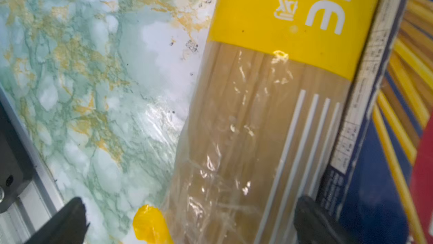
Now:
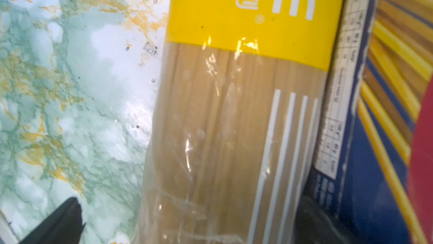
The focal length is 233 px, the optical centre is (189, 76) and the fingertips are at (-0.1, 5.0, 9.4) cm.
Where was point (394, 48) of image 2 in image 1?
[411, 64]
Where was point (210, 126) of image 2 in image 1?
[241, 114]
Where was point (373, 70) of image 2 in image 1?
[390, 81]
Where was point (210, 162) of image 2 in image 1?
[238, 144]
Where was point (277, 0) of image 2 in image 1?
[310, 15]
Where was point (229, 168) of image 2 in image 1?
[254, 151]
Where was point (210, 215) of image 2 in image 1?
[234, 188]
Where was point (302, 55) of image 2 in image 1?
[328, 63]
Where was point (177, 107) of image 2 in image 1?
[214, 95]
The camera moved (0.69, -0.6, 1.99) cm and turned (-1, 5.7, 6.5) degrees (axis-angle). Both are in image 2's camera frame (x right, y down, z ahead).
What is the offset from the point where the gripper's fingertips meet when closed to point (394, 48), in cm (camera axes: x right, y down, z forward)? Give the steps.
In image 1: (411, 64)
Lens distortion: small
With the camera's turn undone = (411, 64) rotated by (1, -5.7, -6.5) degrees = (368, 39)
Shift in x = 368 - 394 = -26 px
Pixels from centre = 368 - 189 = 179 px
Depth = (focal length · move right - pixels from centre · move ahead) / shift = (233 · 0.69 - 179 · 1.99) / (-26) = (160.77 - 356.21) / (-26) = -195.44 / (-26) = 7.5 cm
Right of the camera = (x - centre x) · depth / focal length = (394 - 189) · 7.5 / 233 = 6.6 cm
Down from the camera = (y - centre y) · depth / focal length = (48 - 76) · 7.5 / 233 = -0.9 cm
From the fingertips = (right, down, depth) - fingertips = (6.6, -0.9, 7.5) - (-0.1, 5.0, 9.4) = (6.7, -5.9, -1.9) cm
Between the fingers? no
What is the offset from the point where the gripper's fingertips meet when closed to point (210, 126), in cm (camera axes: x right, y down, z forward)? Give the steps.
In image 1: (241, 114)
Lens distortion: small
With the camera's turn undone = (241, 114) rotated by (1, -5.7, -6.5) degrees = (221, 105)
Shift in y = 105 - 126 = -21 px
Pixels from centre = 105 - 76 = 29 px
Depth = (focal length · move down - pixels from centre · move ahead) / shift = (233 · (-0.6) - 29 · 1.99) / (-21) = (-139.8 - 57.71) / (-21) = -197.51 / (-21) = 9.4 cm
Right of the camera = (x - centre x) · depth / focal length = (210 - 189) · 9.4 / 233 = 0.8 cm
Down from the camera = (y - centre y) · depth / focal length = (126 - 76) · 9.4 / 233 = 2.0 cm
From the fingertips = (right, down, depth) - fingertips = (0.8, 2.0, 9.4) - (-0.1, 5.0, 9.4) = (0.9, -3.0, 0.0) cm
Between the fingers? no
